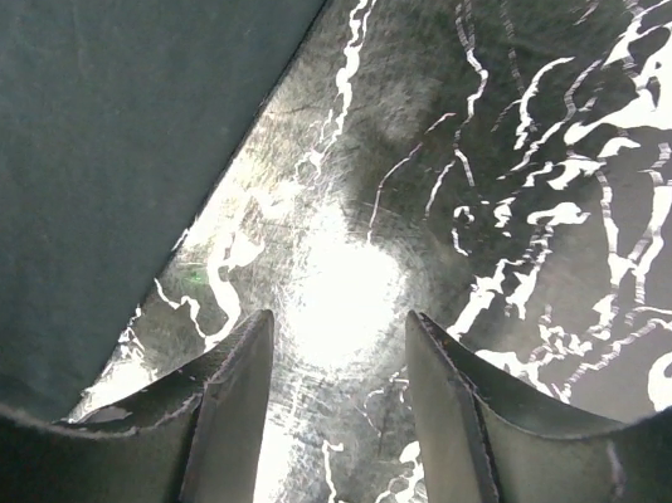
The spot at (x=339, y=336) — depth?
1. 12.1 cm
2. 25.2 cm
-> 2.
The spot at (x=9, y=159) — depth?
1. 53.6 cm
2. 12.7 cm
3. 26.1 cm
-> 3.
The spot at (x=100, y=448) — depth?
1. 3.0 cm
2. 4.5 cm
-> 2.
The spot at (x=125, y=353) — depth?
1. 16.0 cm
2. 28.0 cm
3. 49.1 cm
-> 2.
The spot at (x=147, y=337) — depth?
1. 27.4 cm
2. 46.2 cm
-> 1.
